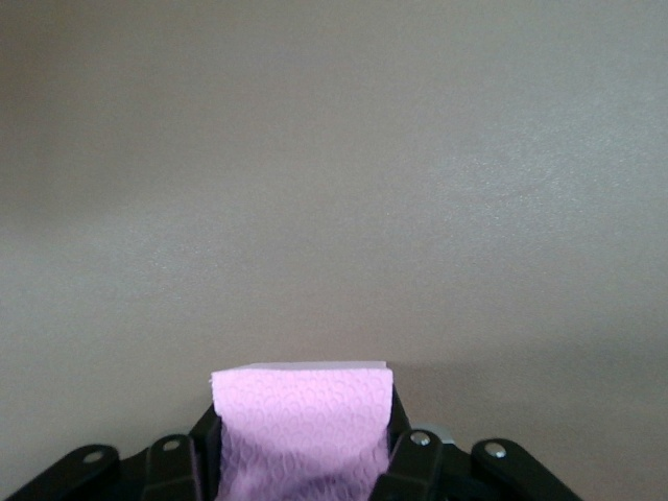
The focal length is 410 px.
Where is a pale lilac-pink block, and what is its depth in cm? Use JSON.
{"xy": [305, 432], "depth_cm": 12.3}
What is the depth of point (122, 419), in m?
0.196
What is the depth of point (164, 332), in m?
0.200
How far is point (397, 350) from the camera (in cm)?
18.9
